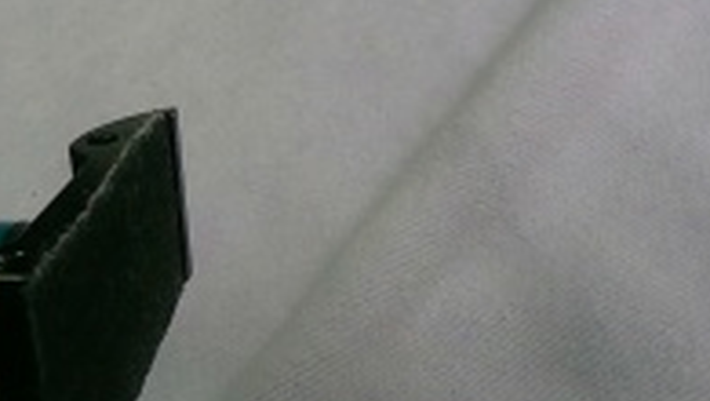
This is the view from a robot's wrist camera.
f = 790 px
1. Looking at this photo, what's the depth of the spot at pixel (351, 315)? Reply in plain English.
It's roughly 15.3 centimeters from the lens.
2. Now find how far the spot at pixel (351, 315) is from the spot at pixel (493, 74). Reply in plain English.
Estimated: 6.5 centimeters.
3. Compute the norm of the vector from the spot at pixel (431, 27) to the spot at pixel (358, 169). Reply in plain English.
4.3 centimeters
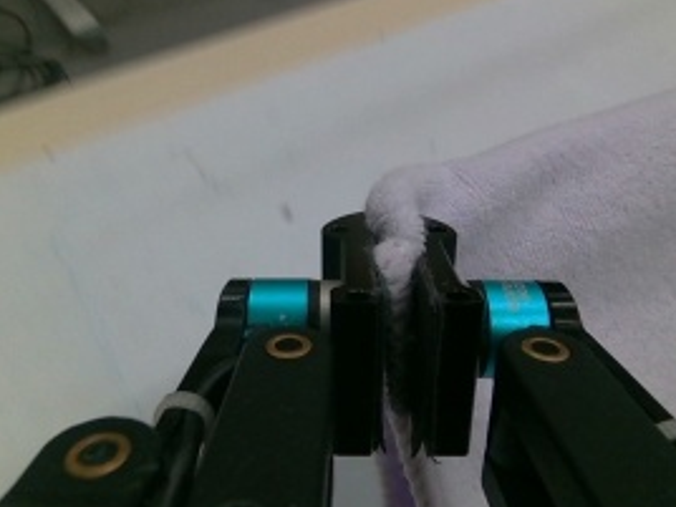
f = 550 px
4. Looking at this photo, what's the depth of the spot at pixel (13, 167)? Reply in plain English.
It's roughly 25.4 centimeters from the lens.
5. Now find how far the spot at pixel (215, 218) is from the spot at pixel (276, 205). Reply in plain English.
Estimated: 2.7 centimeters.
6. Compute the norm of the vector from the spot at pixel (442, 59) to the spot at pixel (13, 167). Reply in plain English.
23.5 centimeters
